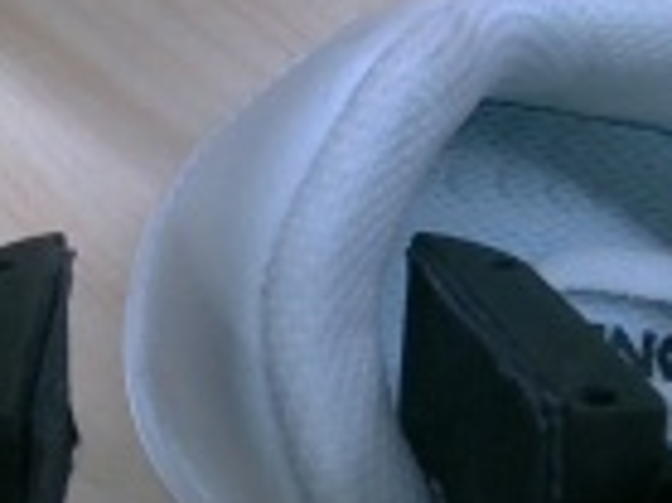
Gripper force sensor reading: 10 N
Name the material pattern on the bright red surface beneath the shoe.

The surface isn't red; it's light tan wood grain.

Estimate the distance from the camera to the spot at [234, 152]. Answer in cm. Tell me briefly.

I'd say 10.2 cm.

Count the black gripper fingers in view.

Two gripper fingers.

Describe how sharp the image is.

The image is rather blurry and low in detail.

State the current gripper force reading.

10 N

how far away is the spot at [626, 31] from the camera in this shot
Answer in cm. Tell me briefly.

The camera is 11.3 cm from the spot at [626, 31].

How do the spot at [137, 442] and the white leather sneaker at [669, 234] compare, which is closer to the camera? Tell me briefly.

That would be the white leather sneaker at [669, 234].

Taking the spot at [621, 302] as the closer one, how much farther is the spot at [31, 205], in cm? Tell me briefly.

My estimate is 3.2 cm.

